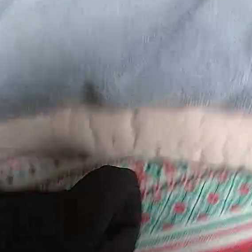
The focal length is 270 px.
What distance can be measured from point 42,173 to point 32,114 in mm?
51

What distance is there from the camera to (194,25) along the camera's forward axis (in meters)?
0.131

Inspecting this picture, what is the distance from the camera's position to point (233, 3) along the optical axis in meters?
0.123

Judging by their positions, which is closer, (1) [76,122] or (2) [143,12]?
(2) [143,12]

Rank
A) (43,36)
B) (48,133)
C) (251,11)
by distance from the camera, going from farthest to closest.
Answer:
(48,133) → (43,36) → (251,11)

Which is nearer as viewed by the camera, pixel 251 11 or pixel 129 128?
pixel 251 11

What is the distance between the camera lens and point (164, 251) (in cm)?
15.1

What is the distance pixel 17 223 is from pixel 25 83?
88mm

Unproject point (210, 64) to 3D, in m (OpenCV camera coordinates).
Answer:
(0.043, -0.033, 0.135)

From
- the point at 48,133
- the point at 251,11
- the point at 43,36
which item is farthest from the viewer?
the point at 48,133

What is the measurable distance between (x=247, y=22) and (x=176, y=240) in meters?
0.131

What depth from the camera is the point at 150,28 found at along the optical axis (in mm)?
138

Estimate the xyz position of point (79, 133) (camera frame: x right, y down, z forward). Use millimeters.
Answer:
(-31, 5, 186)

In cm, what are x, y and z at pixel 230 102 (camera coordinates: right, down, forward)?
(5.7, -1.5, 14.4)

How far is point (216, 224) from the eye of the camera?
163 millimetres

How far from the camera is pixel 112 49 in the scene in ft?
0.476

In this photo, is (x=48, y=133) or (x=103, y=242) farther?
(x=48, y=133)

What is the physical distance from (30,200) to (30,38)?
0.337 feet

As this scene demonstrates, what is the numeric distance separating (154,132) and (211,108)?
4.1 centimetres

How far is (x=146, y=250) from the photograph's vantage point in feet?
0.498

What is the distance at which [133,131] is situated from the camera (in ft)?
0.578

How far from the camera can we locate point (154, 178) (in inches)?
7.56
